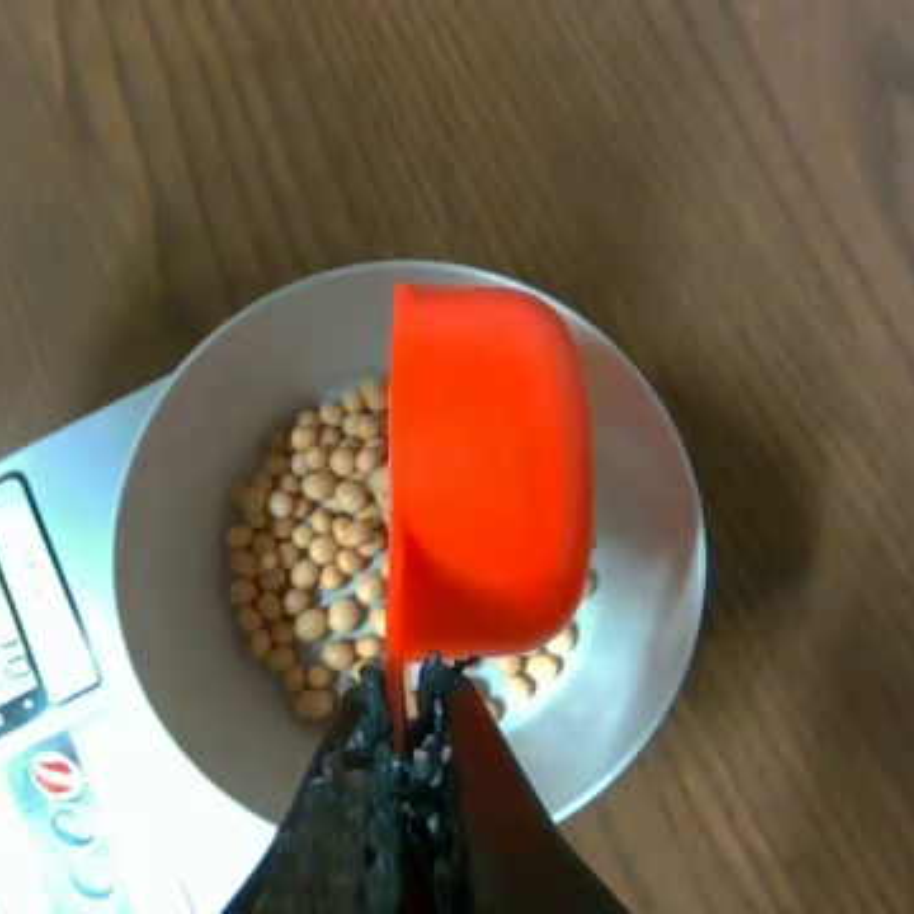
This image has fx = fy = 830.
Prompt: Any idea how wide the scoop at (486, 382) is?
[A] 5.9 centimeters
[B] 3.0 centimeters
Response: B

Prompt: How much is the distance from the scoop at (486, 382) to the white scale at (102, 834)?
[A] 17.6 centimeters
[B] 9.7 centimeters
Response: A

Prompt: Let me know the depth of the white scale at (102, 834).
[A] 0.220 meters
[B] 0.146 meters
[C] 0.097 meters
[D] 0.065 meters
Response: A

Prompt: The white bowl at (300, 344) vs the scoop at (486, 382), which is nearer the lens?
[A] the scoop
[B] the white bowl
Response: A

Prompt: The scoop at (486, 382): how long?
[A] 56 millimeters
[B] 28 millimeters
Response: A

